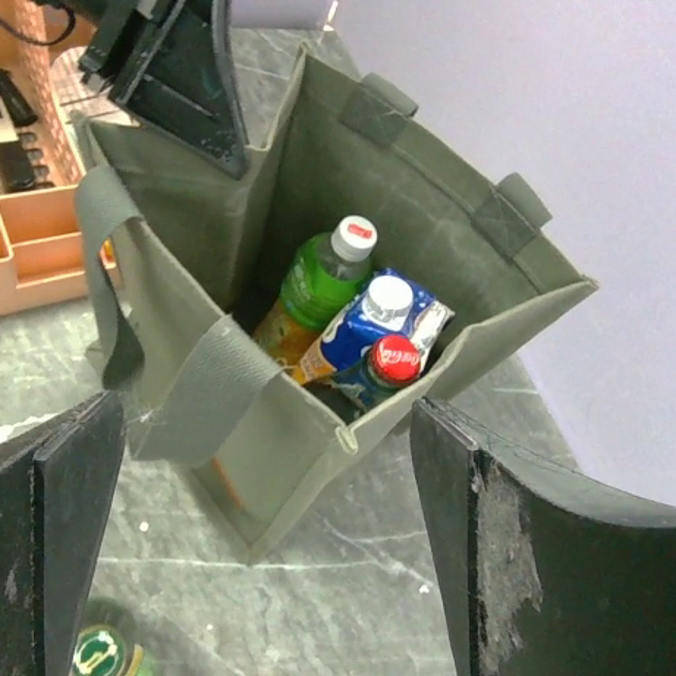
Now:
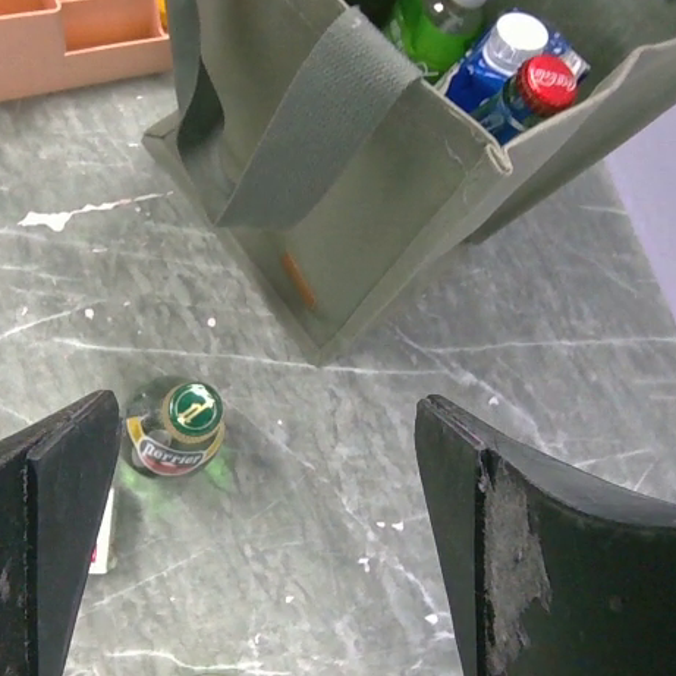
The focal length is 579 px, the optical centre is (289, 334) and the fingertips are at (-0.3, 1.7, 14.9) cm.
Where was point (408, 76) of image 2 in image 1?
[269, 374]
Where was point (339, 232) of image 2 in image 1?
[250, 455]
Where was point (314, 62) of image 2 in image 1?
[195, 358]
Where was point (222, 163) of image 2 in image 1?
[143, 398]
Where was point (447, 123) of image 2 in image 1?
[307, 406]
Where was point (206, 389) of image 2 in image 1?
[111, 634]
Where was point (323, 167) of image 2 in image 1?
[214, 430]
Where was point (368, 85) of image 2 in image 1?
[239, 379]
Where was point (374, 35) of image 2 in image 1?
[241, 340]
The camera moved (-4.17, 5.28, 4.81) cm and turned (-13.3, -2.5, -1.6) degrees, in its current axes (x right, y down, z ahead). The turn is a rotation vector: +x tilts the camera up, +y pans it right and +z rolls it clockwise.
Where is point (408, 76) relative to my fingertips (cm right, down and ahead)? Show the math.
Match in image 1: (269, 374)
Lens distortion: small
Corrected for the turn = (269, 374) rotated by (13.3, 2.5, 1.6) degrees = (295, 238)
Parallax in y = 238 - 76 = 162 px
Pixels from centre = 238 - 334 = -96 px
Depth = (focal length * move down - pixels from centre * move ahead) / parallax = (579 * 5.28 - (-96) * 4.81) / 162 = (3057.12 - (-461.76)) / 162 = 3518.88 / 162 = 21.7 cm
Right of the camera = (x - centre x) * depth / focal length = (408 - 289) * 21.7 / 579 = 4.5 cm
Down from the camera = (y - centre y) * depth / focal length = (76 - 334) * 21.7 / 579 = -9.7 cm
From the fingertips = (right, down, depth) - fingertips = (4.5, -9.7, 21.7) - (-0.3, 1.7, 14.9) = (4.8, -11.4, 6.8) cm
If I closed now, would that point be between the fingertips? no
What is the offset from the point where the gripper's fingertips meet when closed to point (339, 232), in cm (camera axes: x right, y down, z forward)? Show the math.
Match in image 1: (250, 455)
Lens distortion: small
Corrected for the turn = (250, 455) rotated by (13.3, 2.5, 1.6) degrees = (275, 318)
Parallax in y = 318 - 232 = 86 px
Pixels from centre = 318 - 334 = -16 px
Depth = (focal length * move down - pixels from centre * move ahead) / parallax = (579 * 5.28 - (-16) * 4.81) / 86 = (3057.12 - (-76.96)) / 86 = 3134.08 / 86 = 36.4 cm
Right of the camera = (x - centre x) * depth / focal length = (339 - 289) * 36.4 / 579 = 3.1 cm
Down from the camera = (y - centre y) * depth / focal length = (232 - 334) * 36.4 / 579 = -6.4 cm
From the fingertips = (right, down, depth) - fingertips = (3.1, -6.4, 36.4) - (-0.3, 1.7, 14.9) = (3.4, -8.1, 21.5) cm
If I closed now, would that point be between the fingertips? no
